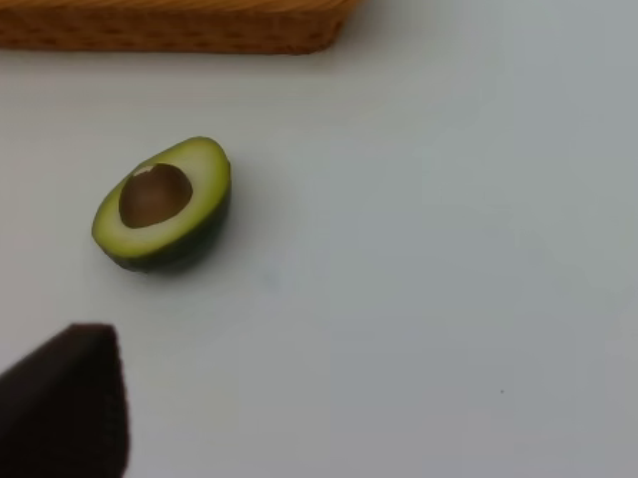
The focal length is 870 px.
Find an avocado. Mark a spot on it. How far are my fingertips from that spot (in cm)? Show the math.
Where the fingertips would meet: at (443, 352), depth ≈ 12.0 cm
Avocado: at (166, 203), depth ≈ 42.9 cm
Forward = object depth - fingertip depth = 42.9 - 12.0 = 30.9 cm
Right of the fingertips ≈ -12.9 cm
Down from the fingertips ≈ 0.3 cm
Total distance = √(forward² + right² + down²) = √(30.9² + (-12.9)² + 0.3²) = 33.5 cm
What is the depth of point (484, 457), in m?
0.389
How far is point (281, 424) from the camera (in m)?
0.396
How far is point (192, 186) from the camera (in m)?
0.442
